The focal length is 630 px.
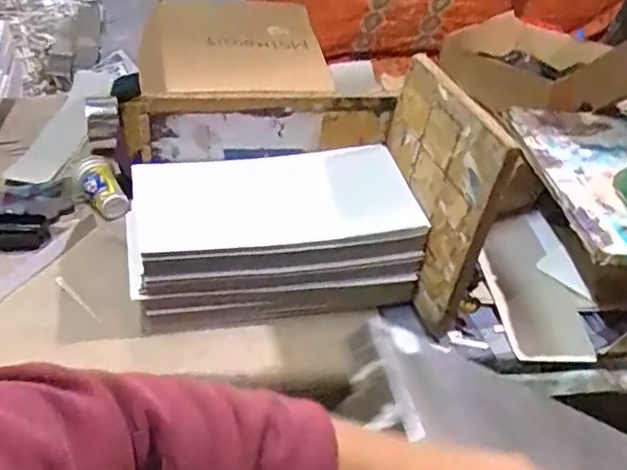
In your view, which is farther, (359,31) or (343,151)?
(359,31)

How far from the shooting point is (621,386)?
29.60 inches

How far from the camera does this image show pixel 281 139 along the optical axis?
0.885 metres

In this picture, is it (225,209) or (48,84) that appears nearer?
(225,209)

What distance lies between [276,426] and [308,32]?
0.883 meters

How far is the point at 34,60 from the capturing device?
2.399m

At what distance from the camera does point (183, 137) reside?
0.861 metres

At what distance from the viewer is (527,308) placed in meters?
0.928

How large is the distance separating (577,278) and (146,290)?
2.062ft

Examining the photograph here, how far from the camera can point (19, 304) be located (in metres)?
0.809

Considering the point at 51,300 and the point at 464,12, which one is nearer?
the point at 51,300

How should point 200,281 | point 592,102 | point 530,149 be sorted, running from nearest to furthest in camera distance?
1. point 200,281
2. point 530,149
3. point 592,102

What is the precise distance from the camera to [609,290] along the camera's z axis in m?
0.891

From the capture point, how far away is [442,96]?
0.785 m

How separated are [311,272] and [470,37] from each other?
0.790 m

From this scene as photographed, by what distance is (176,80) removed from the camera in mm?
1099

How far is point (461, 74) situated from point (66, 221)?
0.878m

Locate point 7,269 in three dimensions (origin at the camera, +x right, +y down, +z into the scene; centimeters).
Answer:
(-42.1, 4.7, 84.2)

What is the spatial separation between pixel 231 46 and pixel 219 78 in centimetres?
6.4

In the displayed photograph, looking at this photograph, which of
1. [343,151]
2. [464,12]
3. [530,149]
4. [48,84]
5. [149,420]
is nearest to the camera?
[149,420]

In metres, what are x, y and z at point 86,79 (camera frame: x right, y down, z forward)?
(-0.480, -0.328, 1.303)

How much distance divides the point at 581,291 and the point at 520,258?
0.098m

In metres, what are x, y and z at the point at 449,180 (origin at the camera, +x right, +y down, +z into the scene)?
(0.164, -0.066, 0.775)
